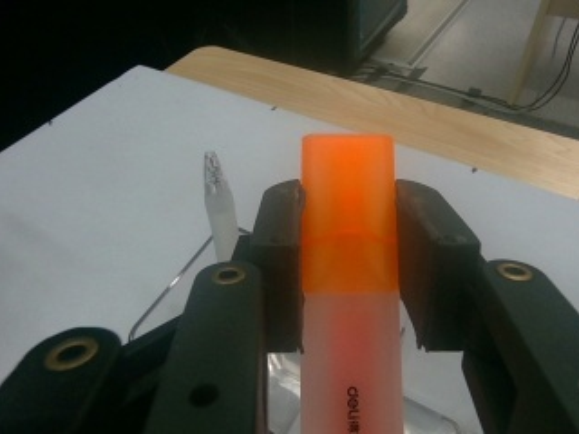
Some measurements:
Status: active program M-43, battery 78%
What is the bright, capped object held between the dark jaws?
an orange highlighter

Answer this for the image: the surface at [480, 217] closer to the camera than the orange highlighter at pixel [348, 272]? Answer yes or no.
No

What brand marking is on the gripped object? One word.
deli

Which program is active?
M-43

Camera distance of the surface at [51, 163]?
Close to 38.1cm.

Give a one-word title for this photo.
Grasped

